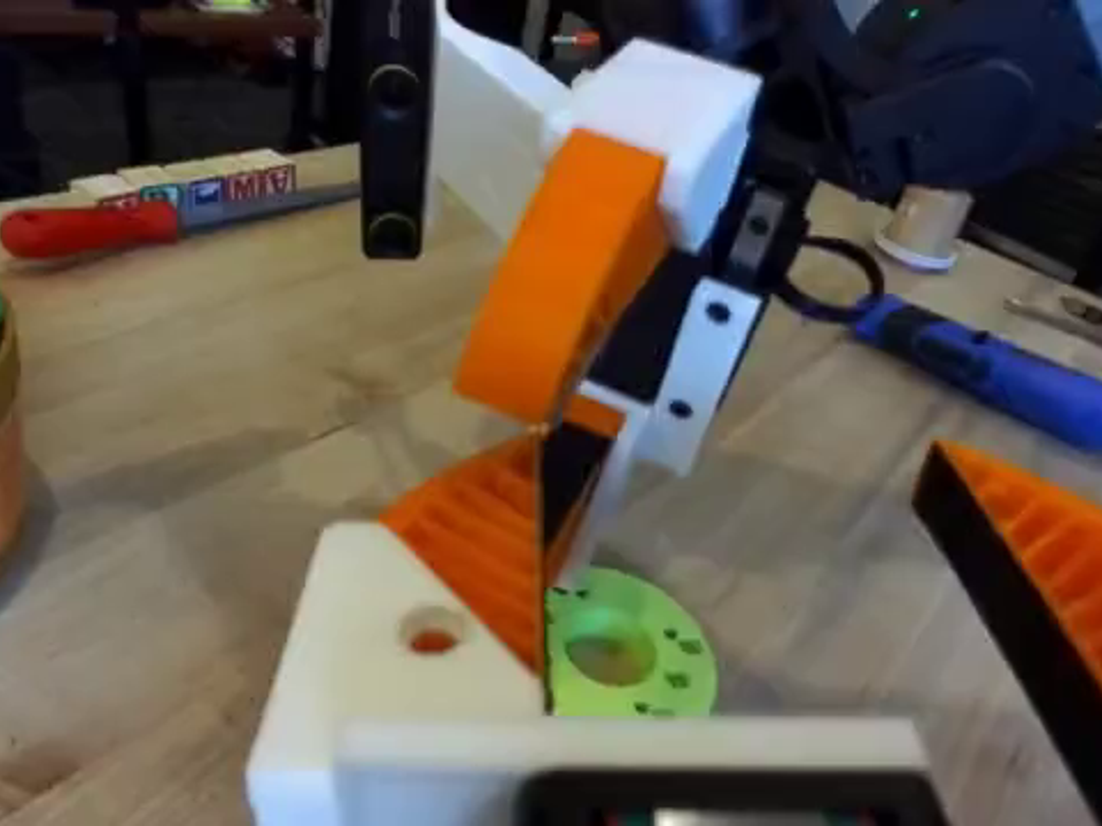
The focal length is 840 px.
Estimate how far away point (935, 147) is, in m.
0.275
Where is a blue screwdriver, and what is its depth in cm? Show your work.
Location: (1052, 398)
Edge pixels: (1007, 411), (1035, 353)
Span in pixels = sqrt((1035 - 1007)^2 + (411 - 353)^2) = 64 px
Actual span: about 4.4 cm
Depth = focal length * actual span / span in pixels = 840 * 4.4 / 64 = 57.8 cm
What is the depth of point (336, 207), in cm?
65.2
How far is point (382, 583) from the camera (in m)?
0.118
